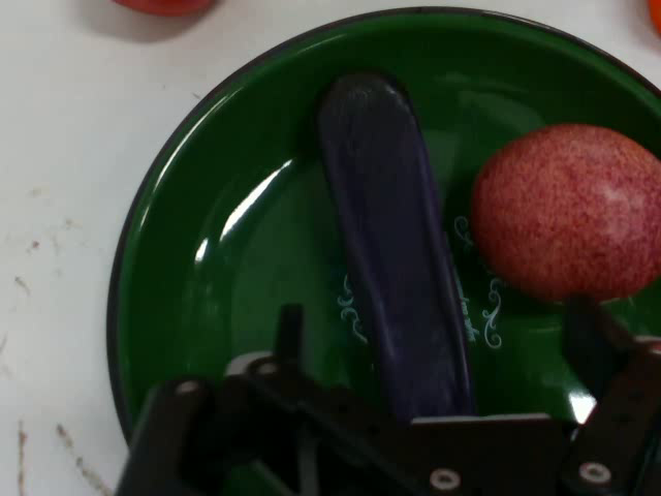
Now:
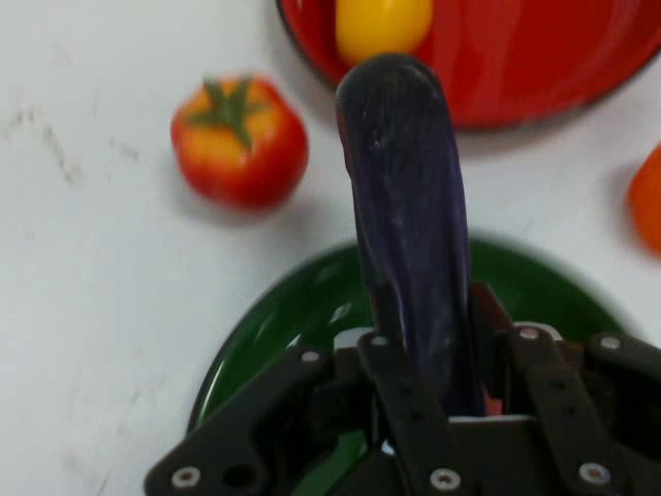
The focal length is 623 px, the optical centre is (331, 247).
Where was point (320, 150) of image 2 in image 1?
out of view
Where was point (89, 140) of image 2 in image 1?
out of view
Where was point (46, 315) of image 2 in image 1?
out of view
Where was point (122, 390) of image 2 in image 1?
[14, 241]
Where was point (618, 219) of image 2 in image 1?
[628, 15]
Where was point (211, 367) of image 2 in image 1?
[126, 209]
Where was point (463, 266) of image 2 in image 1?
moved
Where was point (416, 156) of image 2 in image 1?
moved
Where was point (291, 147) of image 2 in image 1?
out of view
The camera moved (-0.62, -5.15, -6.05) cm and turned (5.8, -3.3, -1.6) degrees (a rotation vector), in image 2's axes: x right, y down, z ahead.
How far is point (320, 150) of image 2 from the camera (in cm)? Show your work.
Match in image 1: out of view, so can't triangulate
Depth: about 35.4 cm
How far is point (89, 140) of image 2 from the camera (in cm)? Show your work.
Match in image 1: out of view, so can't triangulate
Depth: about 37.3 cm
